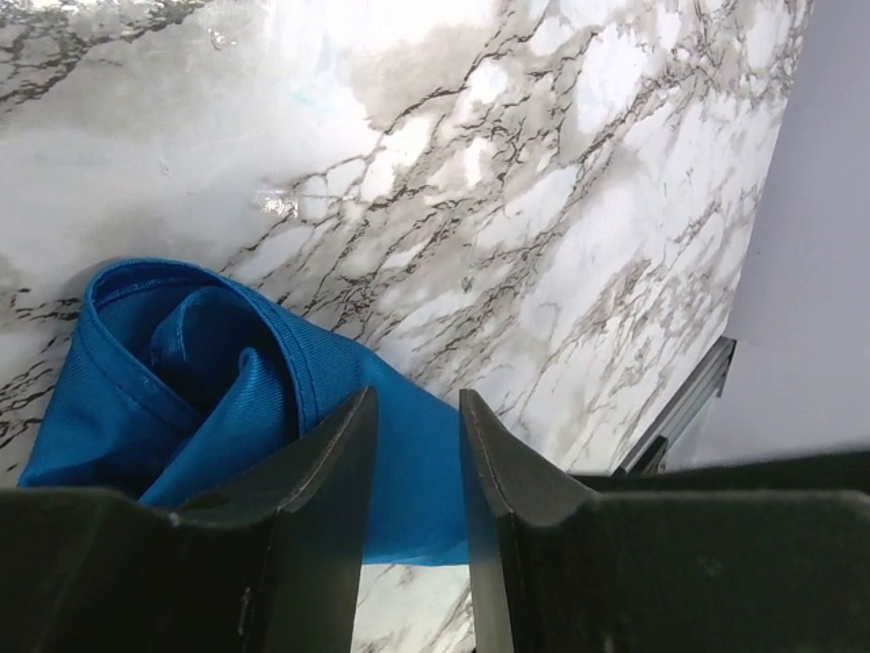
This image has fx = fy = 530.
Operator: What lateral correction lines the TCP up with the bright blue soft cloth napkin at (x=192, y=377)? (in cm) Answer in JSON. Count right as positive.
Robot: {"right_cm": -5.0}
